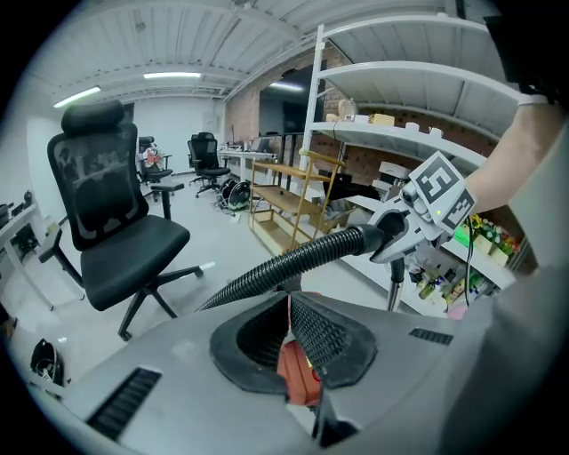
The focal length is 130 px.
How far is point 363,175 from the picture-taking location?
4.036 feet

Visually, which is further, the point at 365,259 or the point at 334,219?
the point at 334,219

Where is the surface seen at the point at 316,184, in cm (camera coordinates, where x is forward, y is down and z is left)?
(166.2, -52.8, -36.3)

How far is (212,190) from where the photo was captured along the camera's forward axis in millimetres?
2358

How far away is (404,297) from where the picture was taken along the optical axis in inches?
24.62

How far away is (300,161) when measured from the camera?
1.007 metres

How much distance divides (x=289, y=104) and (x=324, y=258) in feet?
5.522

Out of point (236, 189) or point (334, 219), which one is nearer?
point (334, 219)

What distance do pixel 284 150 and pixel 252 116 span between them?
1500 mm

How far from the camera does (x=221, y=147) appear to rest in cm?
249.8

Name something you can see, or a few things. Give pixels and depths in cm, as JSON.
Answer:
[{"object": "hose", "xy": [284, 266], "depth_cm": 14.0}]

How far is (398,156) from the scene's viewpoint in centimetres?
91.5

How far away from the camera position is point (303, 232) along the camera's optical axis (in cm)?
114.6

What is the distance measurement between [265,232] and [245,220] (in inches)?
21.77

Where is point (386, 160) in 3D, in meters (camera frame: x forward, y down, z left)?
(1.012, -0.606, -0.915)

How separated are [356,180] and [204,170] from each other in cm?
221.9

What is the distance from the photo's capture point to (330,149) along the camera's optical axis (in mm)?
1413
